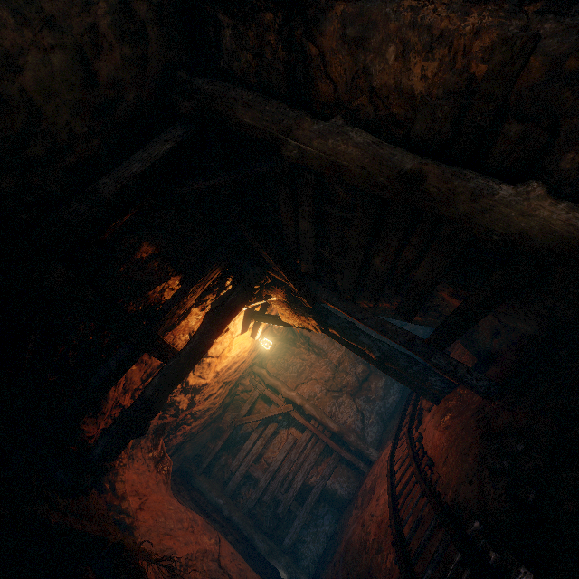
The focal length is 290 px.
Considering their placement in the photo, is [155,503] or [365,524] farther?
[155,503]

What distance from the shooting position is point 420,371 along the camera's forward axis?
17.7 feet

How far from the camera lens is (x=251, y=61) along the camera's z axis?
278cm

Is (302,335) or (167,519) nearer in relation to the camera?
(167,519)

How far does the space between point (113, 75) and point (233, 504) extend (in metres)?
9.62

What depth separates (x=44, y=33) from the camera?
2164 mm

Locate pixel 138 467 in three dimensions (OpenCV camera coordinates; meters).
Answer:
(-3.14, 3.70, 6.03)

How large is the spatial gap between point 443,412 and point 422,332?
593 cm

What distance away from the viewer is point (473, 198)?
1.81 metres

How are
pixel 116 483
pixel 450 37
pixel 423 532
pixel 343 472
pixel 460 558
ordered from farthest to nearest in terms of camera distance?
pixel 343 472
pixel 116 483
pixel 423 532
pixel 460 558
pixel 450 37

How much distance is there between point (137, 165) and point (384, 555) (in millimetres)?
6101

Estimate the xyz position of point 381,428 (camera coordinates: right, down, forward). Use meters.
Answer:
(3.00, 4.54, 9.47)

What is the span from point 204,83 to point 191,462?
9.51 meters

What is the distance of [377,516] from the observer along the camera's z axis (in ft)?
16.7

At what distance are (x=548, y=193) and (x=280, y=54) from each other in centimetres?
240

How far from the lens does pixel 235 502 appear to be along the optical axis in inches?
333

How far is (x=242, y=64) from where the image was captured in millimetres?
2840

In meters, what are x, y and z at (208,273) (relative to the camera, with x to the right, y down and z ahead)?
(-1.24, -0.24, 4.45)

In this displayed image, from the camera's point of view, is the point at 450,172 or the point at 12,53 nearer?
the point at 450,172

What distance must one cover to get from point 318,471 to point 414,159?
9.06 meters

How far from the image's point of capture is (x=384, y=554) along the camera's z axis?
435 centimetres

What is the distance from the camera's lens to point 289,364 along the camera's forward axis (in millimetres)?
10320

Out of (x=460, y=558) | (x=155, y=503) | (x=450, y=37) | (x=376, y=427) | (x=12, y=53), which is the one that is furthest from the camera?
(x=376, y=427)
